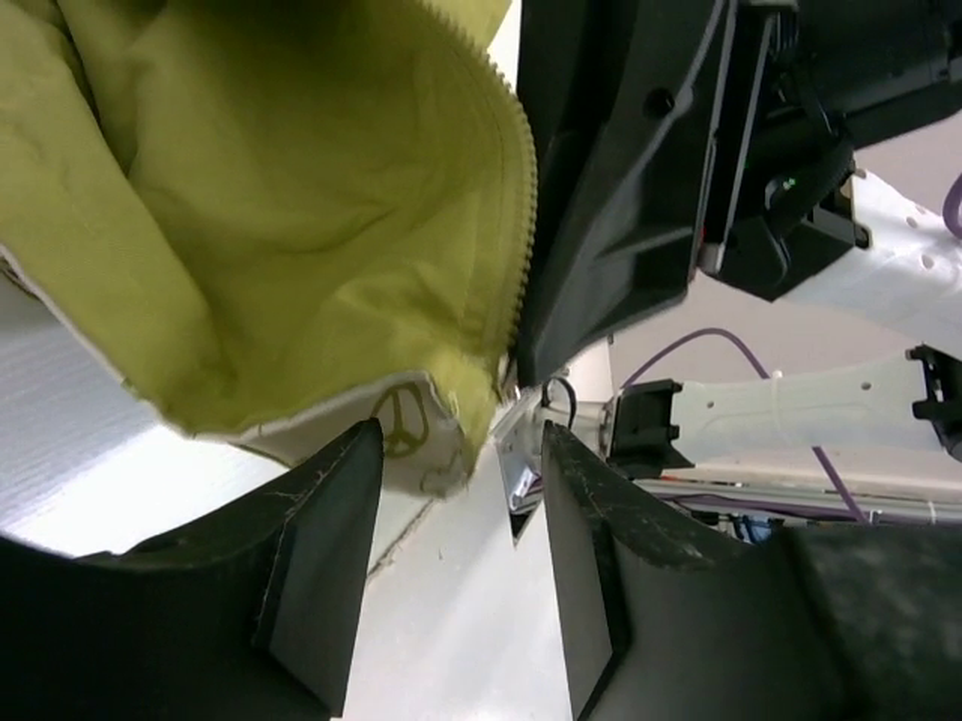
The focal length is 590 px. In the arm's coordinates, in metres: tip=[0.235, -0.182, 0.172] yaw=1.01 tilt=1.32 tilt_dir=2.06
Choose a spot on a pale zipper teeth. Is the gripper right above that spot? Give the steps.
Pale zipper teeth: at (505, 386)
Spot straight below the gripper: (460, 434)
Gap right in the picture ≈ 0.007 m
Gap up in the picture ≈ 0.013 m
Picture right, in the arm's axes = (cos(yaw), sin(yaw)) = (cos(1.01), sin(1.01)) = (0.532, 0.847)
Picture up, in the arm's axes = (-sin(yaw), cos(yaw)) = (-0.847, 0.532)
Move = gap right × picture right + gap up × picture up = 0.007 × (0.532, 0.847) + 0.013 × (-0.847, 0.532) = (-0.007, 0.013) m
Goal = tip + move = (0.235, -0.182) + (-0.007, 0.013) = (0.228, -0.169) m
Length of the move = √((-0.007)² + 0.013²) = 0.015 m
Lined up (within 0.02 m)? 0.015 < 0.02, so yes
